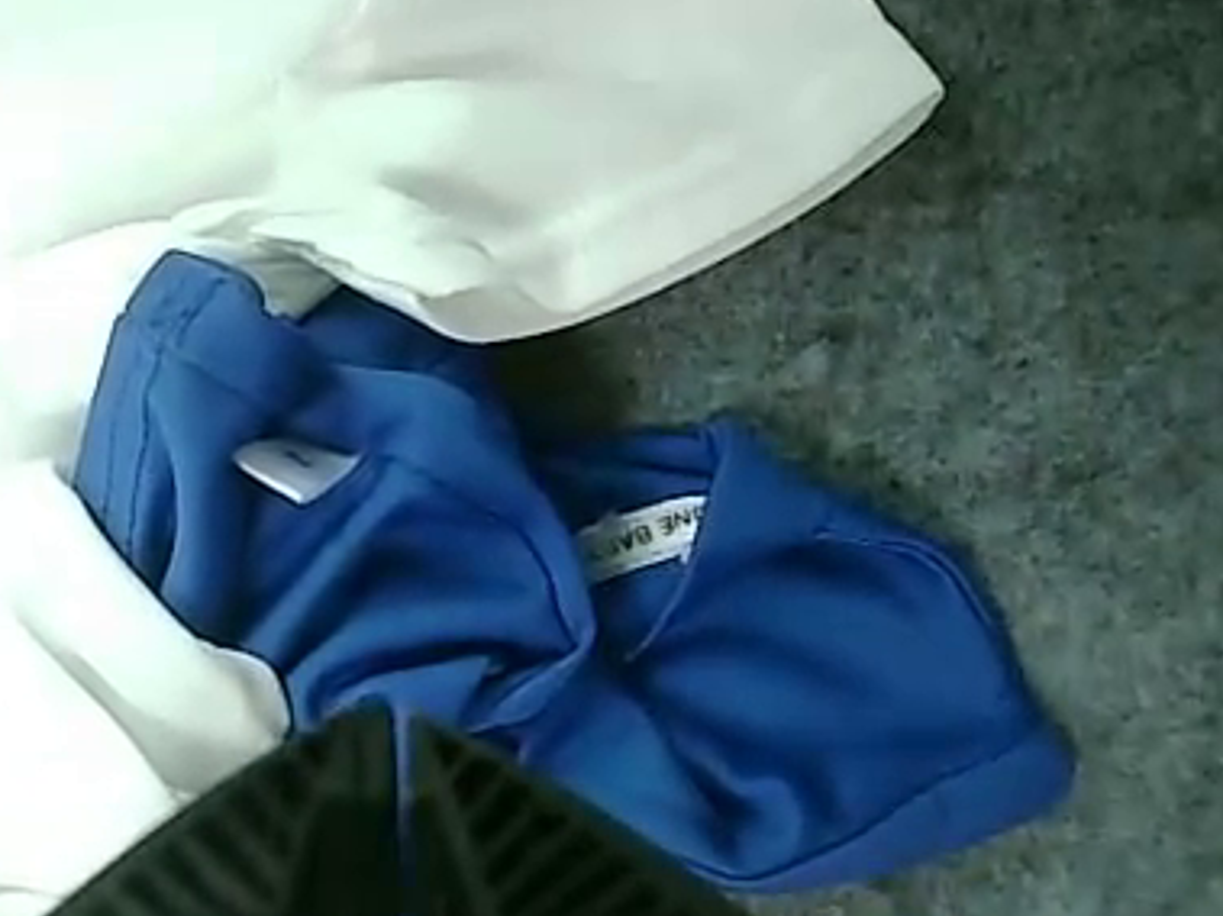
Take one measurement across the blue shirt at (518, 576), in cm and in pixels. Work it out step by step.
True span ≈ 17.0 cm
Endpoints: (91, 418), (1071, 781)
Span in pixels = √((1071 - 91)² + (781 - 418)²) = 1045 px
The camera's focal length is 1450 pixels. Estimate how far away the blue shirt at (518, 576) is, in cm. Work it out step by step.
Distance from the camera = focal length · true span / span in pixels = 1450 · 17.0 / 1045 = 23.6 cm
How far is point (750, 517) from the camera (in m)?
0.238
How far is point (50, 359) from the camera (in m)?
0.229
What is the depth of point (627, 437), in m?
0.257
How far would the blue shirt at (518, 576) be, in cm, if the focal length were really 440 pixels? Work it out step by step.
Distance from the camera = focal length · true span / span in pixels = 440 · 17.0 / 1045 = 7.2 cm
